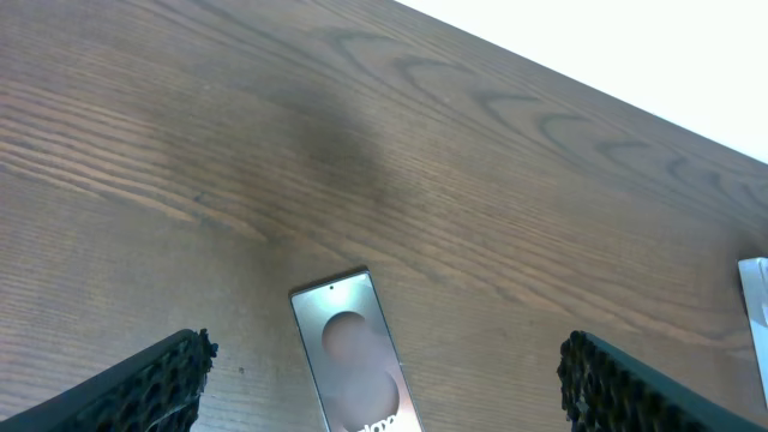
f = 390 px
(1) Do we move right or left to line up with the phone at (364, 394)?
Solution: Left
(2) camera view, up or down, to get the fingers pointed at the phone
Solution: Down
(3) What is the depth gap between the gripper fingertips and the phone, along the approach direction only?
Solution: 164 mm
